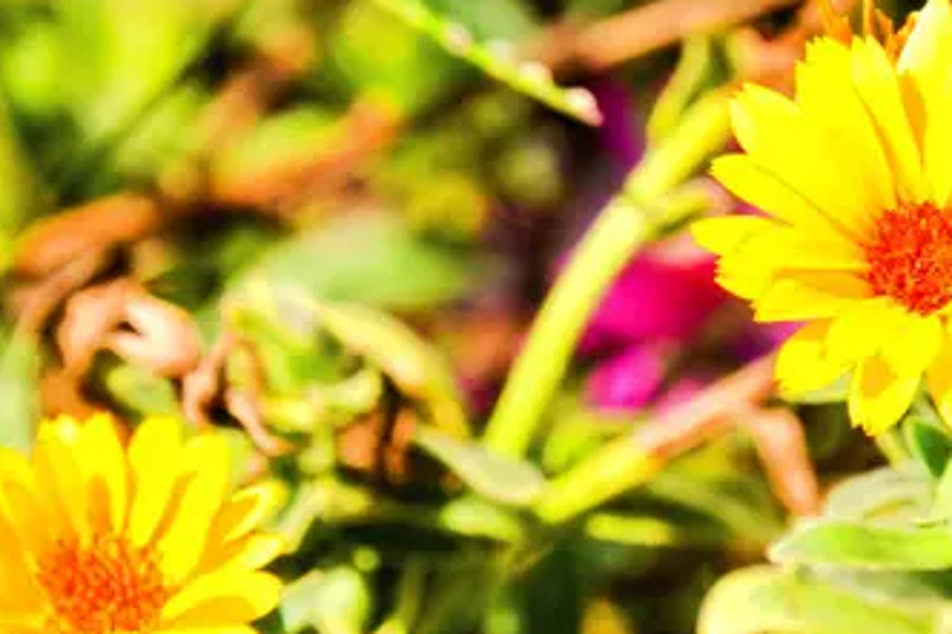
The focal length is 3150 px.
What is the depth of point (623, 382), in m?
0.431
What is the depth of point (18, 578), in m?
0.310
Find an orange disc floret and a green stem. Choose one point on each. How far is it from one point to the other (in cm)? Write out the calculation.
Orange disc floret: pixel (104, 586), depth: about 31.0 cm
Green stem: pixel (600, 271), depth: about 38.1 cm
Gap in the image plane: about 6.0 cm
Depth gap = 38.1 - 31.0 = 7.1 cm
Distance = sqrt(gap in the image plane^2 + depth gap^2) = sqrt(6.0^2 + 7.1^2) = 9.3 cm
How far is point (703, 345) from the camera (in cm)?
44.0
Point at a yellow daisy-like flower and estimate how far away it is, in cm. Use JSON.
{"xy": [924, 219], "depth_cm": 30.0}
